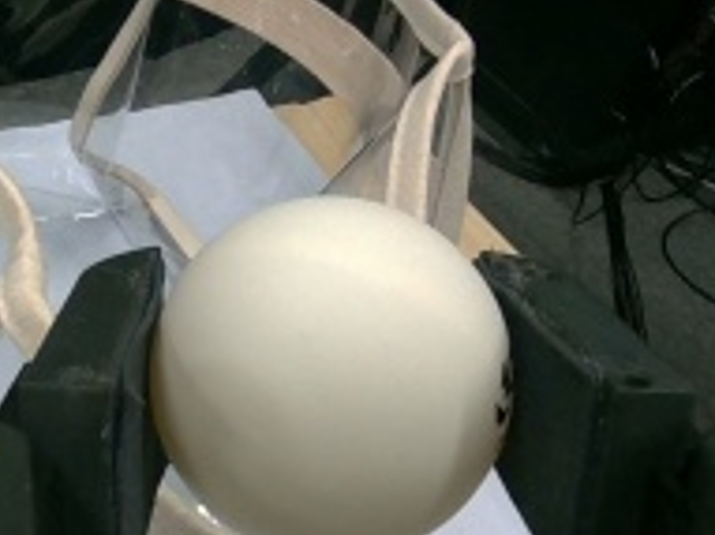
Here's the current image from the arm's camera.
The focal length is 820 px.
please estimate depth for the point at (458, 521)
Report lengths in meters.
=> 0.354 meters
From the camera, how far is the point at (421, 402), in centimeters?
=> 8.0 centimeters
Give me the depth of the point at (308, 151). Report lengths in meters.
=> 0.504 meters
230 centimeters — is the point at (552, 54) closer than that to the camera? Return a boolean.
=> True
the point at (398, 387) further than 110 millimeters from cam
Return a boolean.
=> False
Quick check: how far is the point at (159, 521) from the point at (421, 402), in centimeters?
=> 7.7 centimeters
